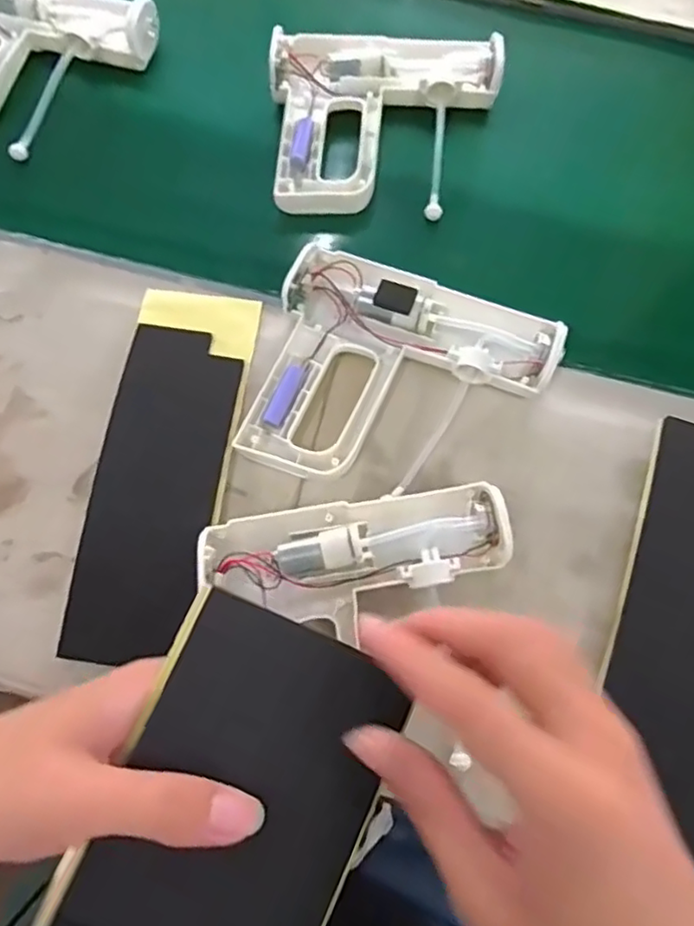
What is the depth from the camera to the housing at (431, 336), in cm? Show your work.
Edge pixels: (283, 282), (553, 376)
True size parallel to the image plane ≈ 21.8 cm
Size in the image = √((553 - 283)² + (376 - 282)²) = 286 px
Focal length ≈ 630 px
Distance from the camera = focal length × true size / size in the image = 630 × 21.8 / 286 = 48.0 cm
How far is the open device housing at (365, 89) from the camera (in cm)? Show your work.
Edge pixels: (269, 83), (501, 83)
True size parallel to the image plane ≈ 21.5 cm
Size in the image = 501 - 269 = 232 px
Distance from the camera = focal length × true size / size in the image = 630 × 21.5 / 232 = 58.4 cm
